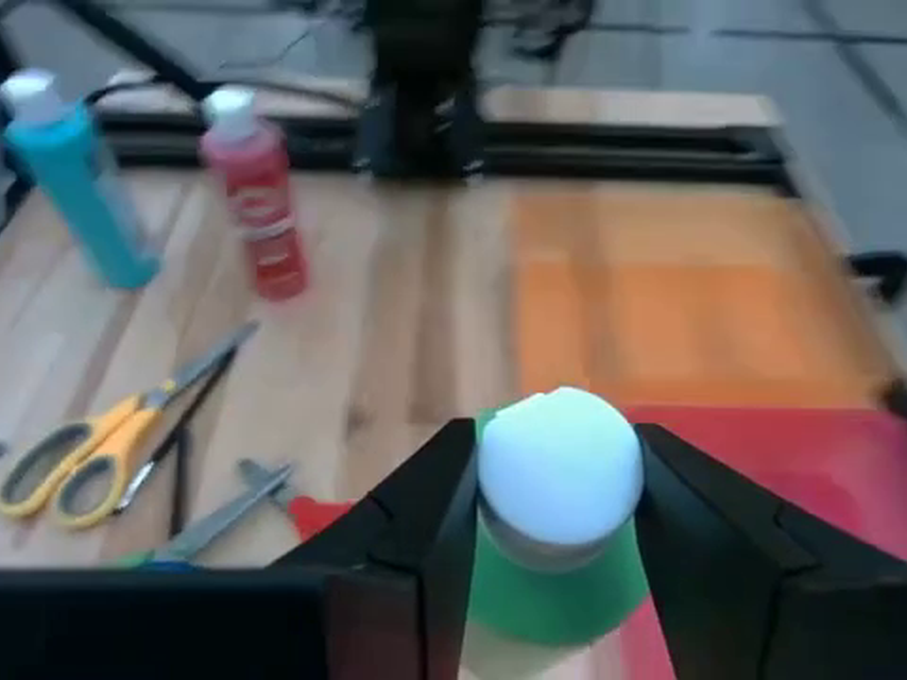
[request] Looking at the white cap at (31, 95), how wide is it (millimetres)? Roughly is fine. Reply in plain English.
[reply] I'd put it at 28 millimeters.
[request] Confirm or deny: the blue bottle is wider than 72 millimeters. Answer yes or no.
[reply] No.
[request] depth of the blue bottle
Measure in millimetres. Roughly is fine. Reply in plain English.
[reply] Looks like 396 millimeters.
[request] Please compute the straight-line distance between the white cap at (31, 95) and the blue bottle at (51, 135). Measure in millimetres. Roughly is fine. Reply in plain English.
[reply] Roughly 25 millimeters.
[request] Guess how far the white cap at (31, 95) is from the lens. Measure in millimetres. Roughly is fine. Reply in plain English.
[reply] Around 383 millimeters.
